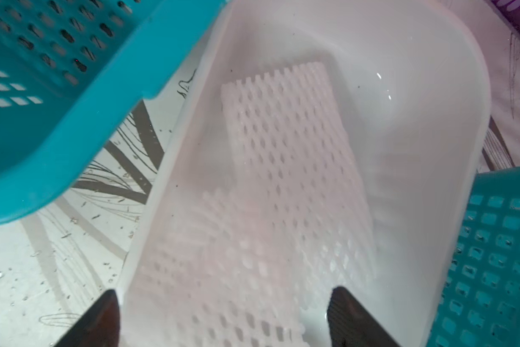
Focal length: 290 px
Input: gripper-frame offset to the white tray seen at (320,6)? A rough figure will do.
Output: right 59 mm, then up 80 mm, then forward 135 mm
